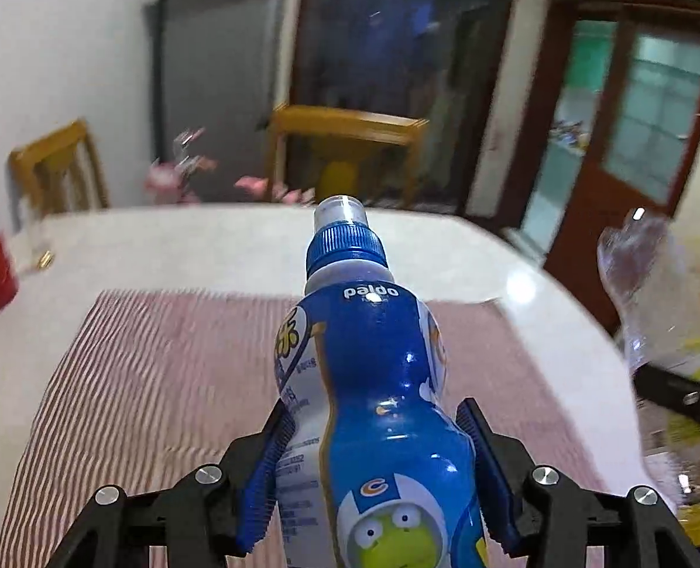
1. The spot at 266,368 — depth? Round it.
Approximately 38 centimeters.
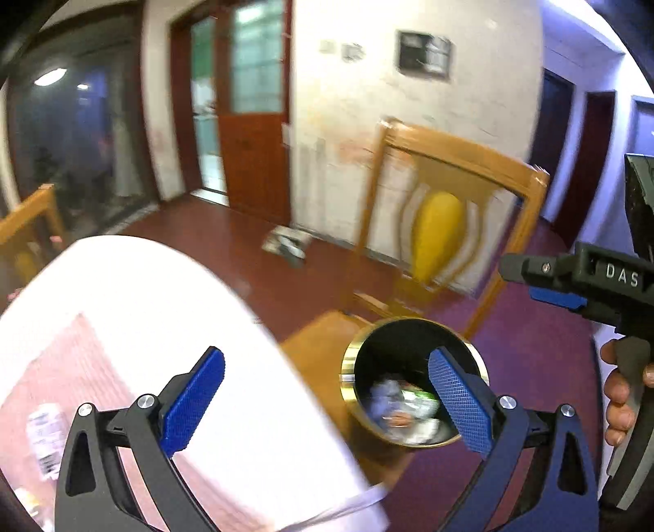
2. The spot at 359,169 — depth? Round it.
Approximately 134 centimeters.
